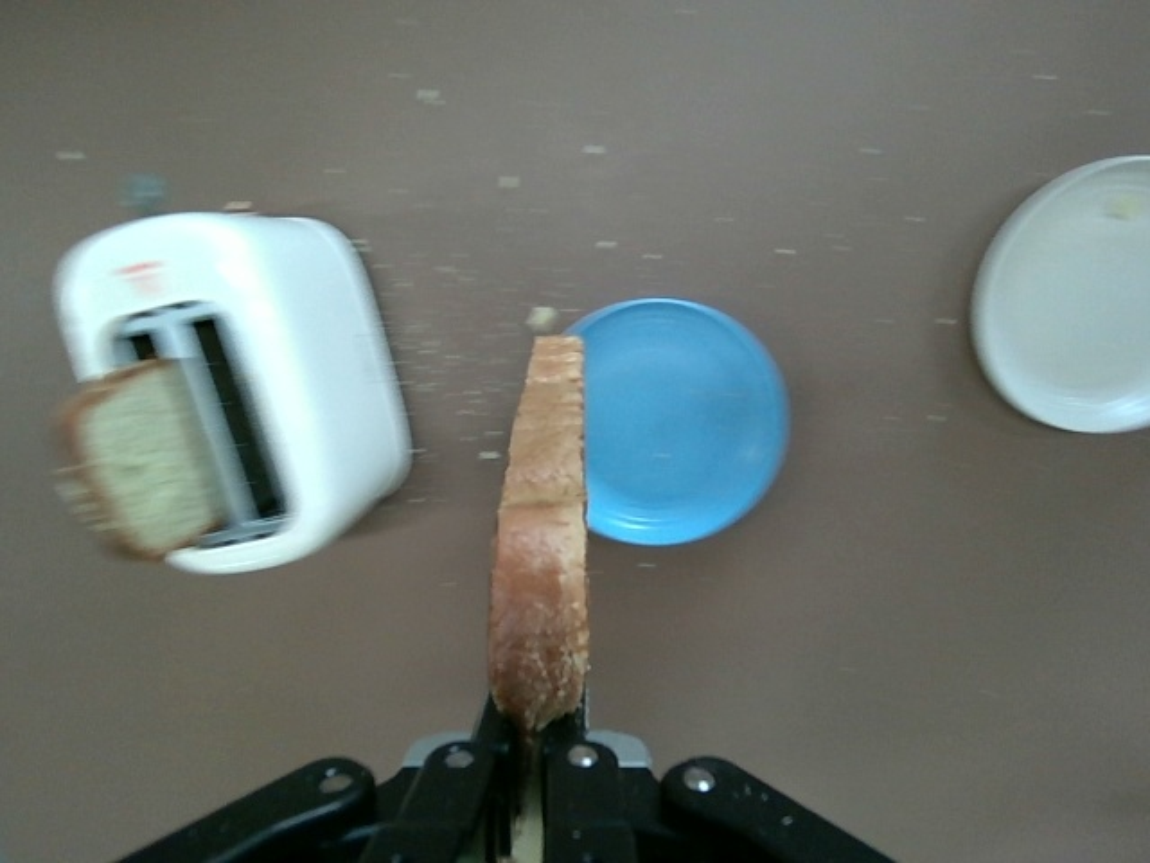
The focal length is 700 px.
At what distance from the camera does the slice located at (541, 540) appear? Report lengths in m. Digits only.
0.139
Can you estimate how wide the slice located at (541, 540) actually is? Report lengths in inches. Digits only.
0.8
